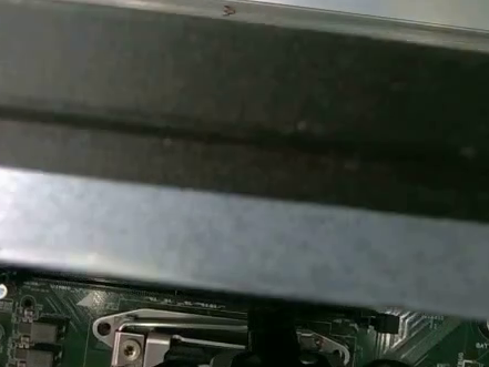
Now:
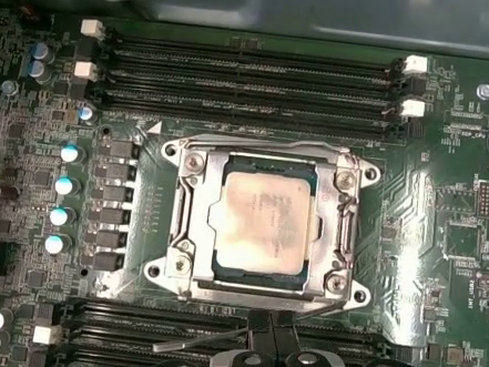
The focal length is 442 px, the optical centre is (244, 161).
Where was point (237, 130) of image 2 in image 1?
[182, 303]
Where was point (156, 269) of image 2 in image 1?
out of view
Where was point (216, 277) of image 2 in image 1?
out of view
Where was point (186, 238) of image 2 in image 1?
out of view
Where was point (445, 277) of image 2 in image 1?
out of view
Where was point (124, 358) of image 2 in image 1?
out of view
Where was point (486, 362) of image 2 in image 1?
out of view
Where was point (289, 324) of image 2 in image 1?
out of view
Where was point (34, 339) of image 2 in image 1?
out of view
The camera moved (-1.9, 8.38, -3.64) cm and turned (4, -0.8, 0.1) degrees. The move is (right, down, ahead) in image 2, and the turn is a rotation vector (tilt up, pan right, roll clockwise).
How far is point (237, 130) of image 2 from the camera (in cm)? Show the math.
Match in image 1: (182, 303)
Lens distortion: small
With the camera's turn undone = (182, 303) rotated by (-4, 0.8, -0.1) degrees = (187, 338)
Shift in y = 338 - 130 = 208 px
Pixels from centre = 338 - 161 = 177 px
Depth = (focal length * move down - pixels from centre * move ahead) / shift = (442 * 8.38 - 177 * (-3.64)) / 208 = (3703.96 - (-644.28)) / 208 = 4348.24 / 208 = 20.9 cm
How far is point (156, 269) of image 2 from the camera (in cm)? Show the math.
Match in image 1: out of view, so can't triangulate
Depth ≈ 20.1 cm
